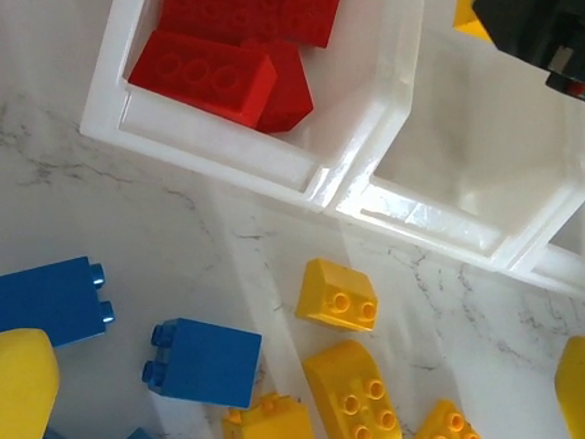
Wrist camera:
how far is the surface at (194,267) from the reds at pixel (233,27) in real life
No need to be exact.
127 mm
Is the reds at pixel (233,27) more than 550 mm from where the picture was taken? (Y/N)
N
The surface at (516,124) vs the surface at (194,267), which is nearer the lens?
the surface at (194,267)
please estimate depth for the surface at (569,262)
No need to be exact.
301 mm
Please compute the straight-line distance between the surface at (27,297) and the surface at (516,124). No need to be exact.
282 mm
